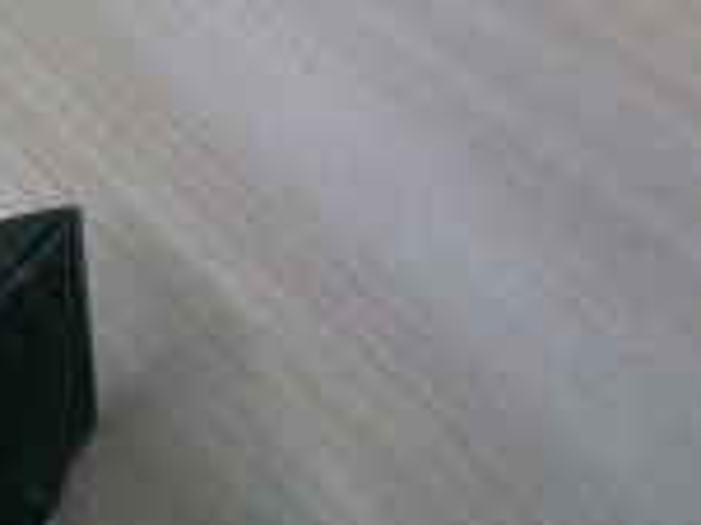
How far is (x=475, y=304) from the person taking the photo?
106 mm

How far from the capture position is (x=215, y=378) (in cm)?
10.5

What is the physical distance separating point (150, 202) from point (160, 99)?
0.044 feet

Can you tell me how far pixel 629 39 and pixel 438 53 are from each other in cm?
2.3

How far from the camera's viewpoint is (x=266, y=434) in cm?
10.2

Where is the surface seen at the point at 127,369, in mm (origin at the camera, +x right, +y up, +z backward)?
(-22, -11, -106)

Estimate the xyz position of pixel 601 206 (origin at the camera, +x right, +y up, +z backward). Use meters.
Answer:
(0.028, 0.006, -0.110)

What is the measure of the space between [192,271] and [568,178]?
0.043m

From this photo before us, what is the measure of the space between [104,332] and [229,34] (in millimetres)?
39

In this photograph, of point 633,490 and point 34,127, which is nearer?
point 633,490

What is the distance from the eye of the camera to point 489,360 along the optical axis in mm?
104

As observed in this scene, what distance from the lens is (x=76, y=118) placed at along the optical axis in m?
0.118

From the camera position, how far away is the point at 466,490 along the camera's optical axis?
3.88 inches

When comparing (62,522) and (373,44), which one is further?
(373,44)

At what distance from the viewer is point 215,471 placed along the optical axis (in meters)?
0.101

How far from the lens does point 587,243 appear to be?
0.356 feet

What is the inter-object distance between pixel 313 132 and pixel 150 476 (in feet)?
0.136

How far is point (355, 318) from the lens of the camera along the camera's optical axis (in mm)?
106

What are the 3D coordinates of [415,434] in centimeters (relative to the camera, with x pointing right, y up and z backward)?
(0.7, -1.7, -10.1)

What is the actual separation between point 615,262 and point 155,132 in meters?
0.054
